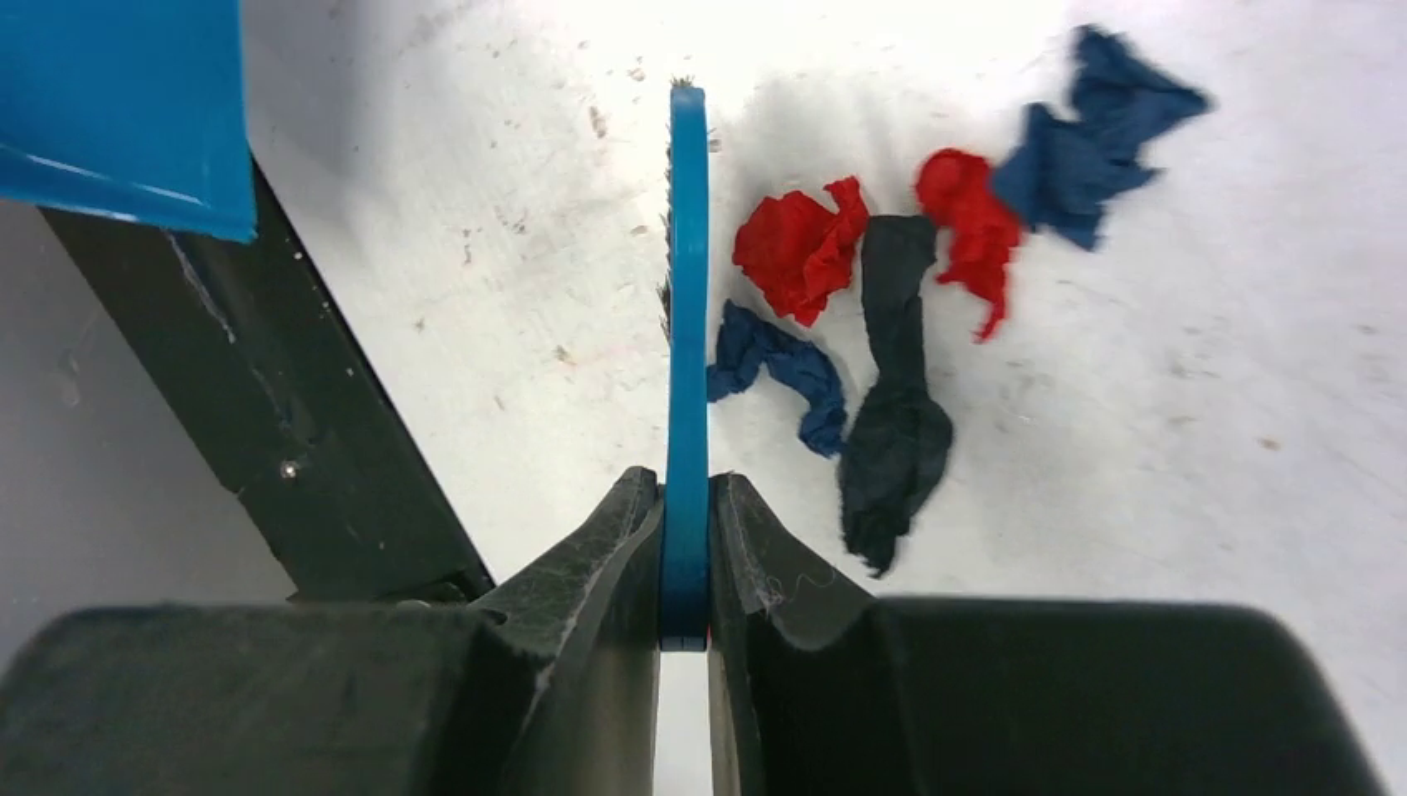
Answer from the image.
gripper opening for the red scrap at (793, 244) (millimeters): 50
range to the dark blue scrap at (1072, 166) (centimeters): 22.1
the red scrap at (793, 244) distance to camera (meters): 0.256
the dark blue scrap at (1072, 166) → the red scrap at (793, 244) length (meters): 0.091
